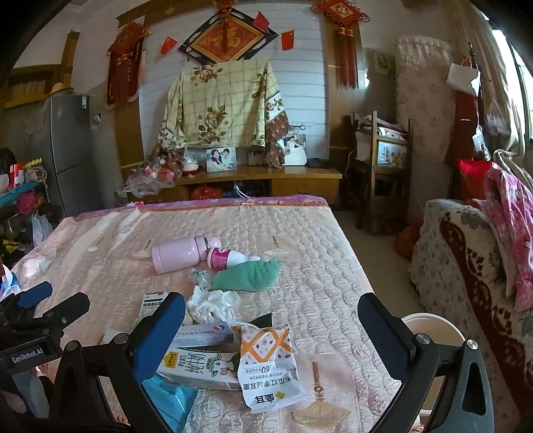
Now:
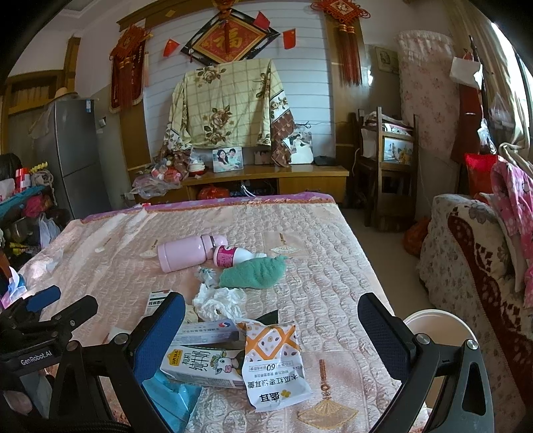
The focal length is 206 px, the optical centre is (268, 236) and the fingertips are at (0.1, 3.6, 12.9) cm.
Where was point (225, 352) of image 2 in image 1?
[220, 355]
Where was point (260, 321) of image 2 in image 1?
[254, 324]
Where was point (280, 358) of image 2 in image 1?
[274, 361]
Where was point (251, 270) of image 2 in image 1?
[245, 273]
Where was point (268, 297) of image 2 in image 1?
[262, 300]
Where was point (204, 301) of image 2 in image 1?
[198, 303]
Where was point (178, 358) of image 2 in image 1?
[174, 361]
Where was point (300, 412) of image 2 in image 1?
[294, 413]
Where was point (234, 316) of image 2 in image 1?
[228, 319]
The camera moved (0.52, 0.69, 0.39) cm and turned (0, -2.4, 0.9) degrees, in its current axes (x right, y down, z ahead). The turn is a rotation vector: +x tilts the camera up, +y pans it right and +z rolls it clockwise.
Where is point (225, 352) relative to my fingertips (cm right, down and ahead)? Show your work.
Match in image 1: (220, 355)
Lens distortion: too large to triangulate
Depth ≈ 23.3 cm
Right of the camera ≈ -5.6 cm
Down from the camera ≈ 15.1 cm
Offset = (right, down, depth) - fingertips = (-5.6, 15.1, 23.3) - (0.1, 3.6, 12.9) = (-5.7, 11.5, 10.4) cm
If I closed now, would that point be between the fingertips? no
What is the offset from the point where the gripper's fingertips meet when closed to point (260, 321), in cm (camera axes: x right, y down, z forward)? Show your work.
Match in image 1: (254, 324)
Lens distortion: small
Without the rotation = (254, 324) rotated by (0, 2.4, -0.9) degrees = (264, 324)
Disparity in x = 264 - 260 = 4 px, too small to triangulate
Depth ≈ 30.2 cm
Right of the camera ≈ -1.3 cm
Down from the camera ≈ 13.2 cm
Offset = (right, down, depth) - fingertips = (-1.3, 13.2, 30.2) - (0.1, 3.6, 12.9) = (-1.4, 9.6, 17.3) cm
If I closed now, would that point be between the fingertips? no
